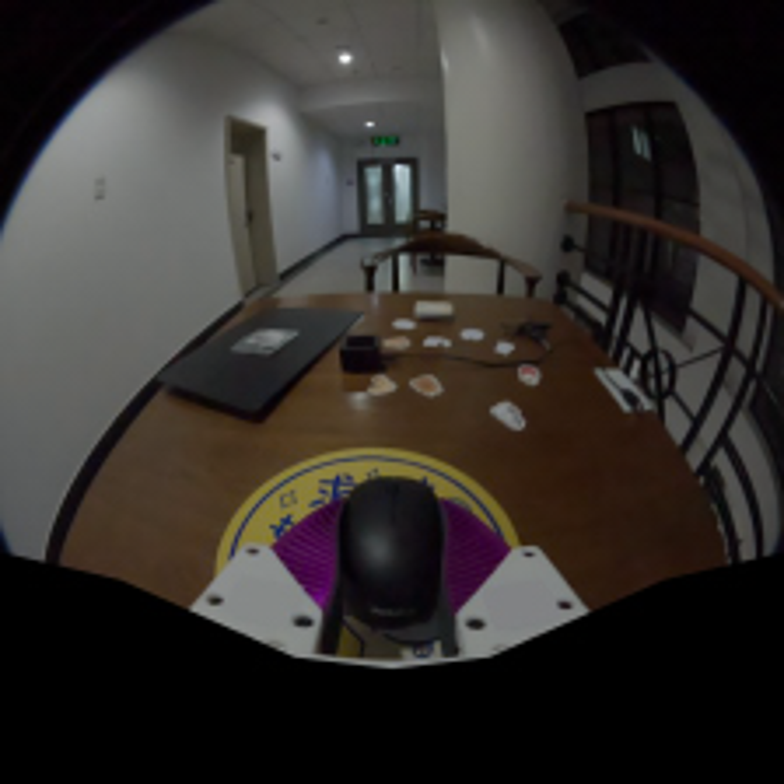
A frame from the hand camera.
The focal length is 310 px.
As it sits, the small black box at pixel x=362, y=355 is 1.2 inches tall.
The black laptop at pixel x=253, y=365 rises 0.7 inches from the table.
